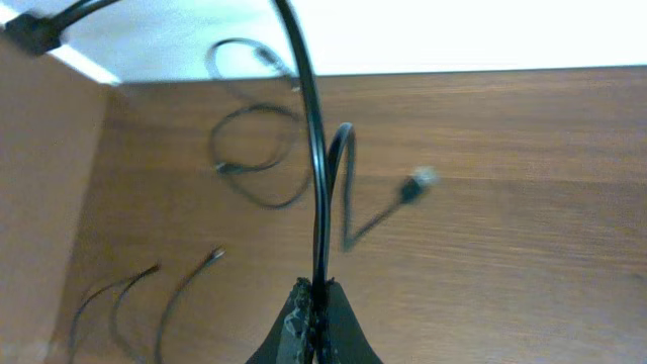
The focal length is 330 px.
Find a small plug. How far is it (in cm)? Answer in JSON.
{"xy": [423, 178], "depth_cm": 42.3}
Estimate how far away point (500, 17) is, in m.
0.35
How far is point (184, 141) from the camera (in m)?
0.51
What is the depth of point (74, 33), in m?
0.45
